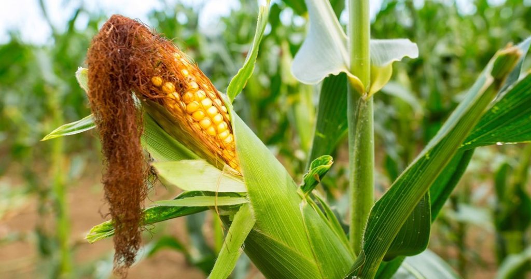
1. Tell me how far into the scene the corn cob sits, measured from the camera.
The corn cob lies at roughly 0.414 meters from the camera.
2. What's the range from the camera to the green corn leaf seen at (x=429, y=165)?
The distance from the camera to the green corn leaf seen at (x=429, y=165) is 0.378 meters.
